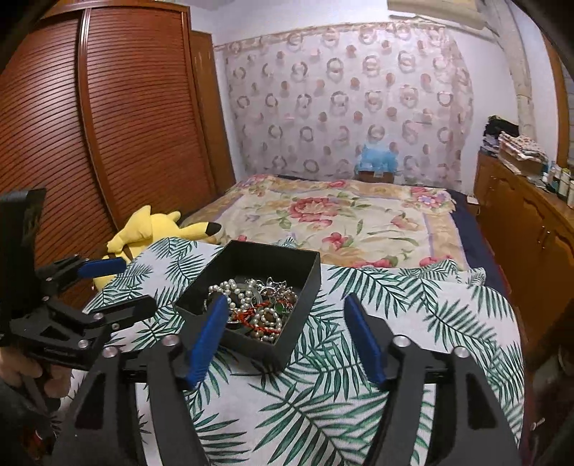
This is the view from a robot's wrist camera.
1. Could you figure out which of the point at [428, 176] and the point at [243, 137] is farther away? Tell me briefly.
Probably the point at [243, 137].
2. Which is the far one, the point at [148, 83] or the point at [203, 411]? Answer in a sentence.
The point at [148, 83] is further away.
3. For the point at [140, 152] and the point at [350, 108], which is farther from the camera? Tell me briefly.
The point at [350, 108].
